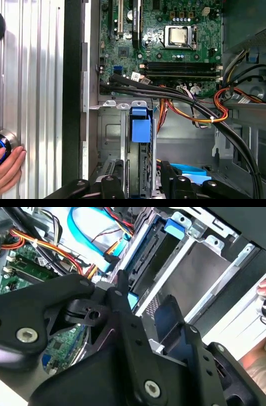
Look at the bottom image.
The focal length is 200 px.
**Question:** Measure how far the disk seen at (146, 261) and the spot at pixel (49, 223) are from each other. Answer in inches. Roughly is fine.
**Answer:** Approx. 8 in

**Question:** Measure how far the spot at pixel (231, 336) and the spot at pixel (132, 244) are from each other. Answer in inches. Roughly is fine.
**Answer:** Approx. 14 in

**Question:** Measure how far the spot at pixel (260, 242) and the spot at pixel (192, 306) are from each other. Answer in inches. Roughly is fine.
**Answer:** Approx. 3 in

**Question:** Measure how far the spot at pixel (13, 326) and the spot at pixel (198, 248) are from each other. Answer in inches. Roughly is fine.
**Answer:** Approx. 11 in

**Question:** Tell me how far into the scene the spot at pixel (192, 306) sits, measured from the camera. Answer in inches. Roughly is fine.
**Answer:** Approx. 8 in

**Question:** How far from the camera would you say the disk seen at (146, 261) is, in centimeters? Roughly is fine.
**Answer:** Approx. 18 cm

